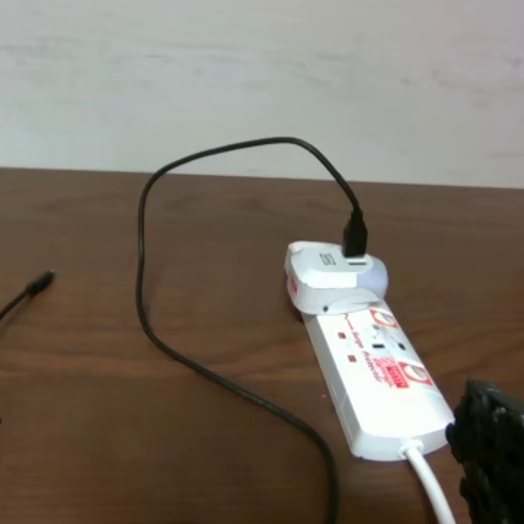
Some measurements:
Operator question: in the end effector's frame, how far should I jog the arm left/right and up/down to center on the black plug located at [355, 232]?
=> 105 mm to the right, then 52 mm down
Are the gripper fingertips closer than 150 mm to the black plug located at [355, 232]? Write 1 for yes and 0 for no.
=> 0
